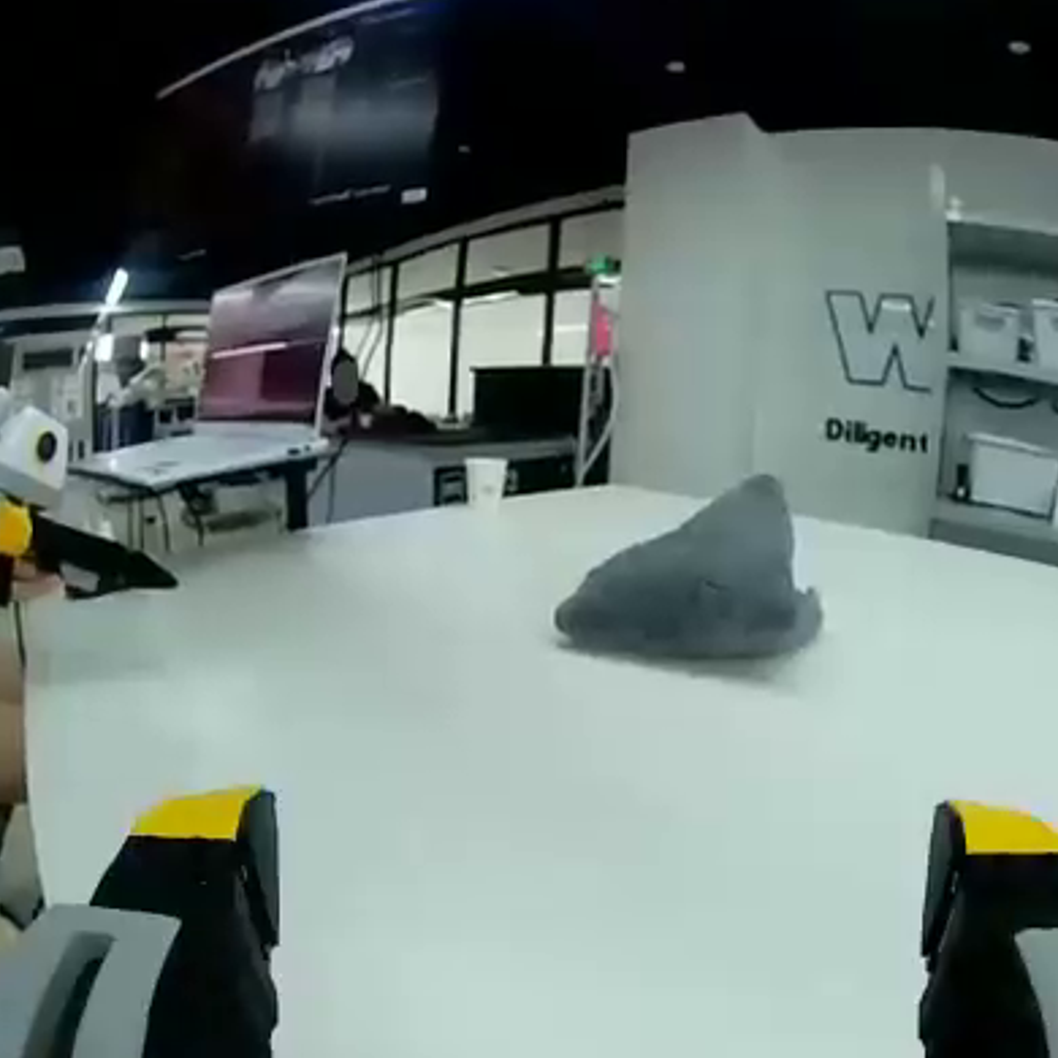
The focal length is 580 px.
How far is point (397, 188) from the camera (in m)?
0.547
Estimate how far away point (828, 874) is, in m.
0.207
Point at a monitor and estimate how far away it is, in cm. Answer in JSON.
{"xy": [272, 326], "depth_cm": 66.8}
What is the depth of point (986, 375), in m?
2.012
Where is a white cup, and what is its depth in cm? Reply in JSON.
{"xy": [484, 470], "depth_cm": 92.9}
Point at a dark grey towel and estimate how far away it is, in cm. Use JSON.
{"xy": [701, 592], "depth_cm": 40.0}
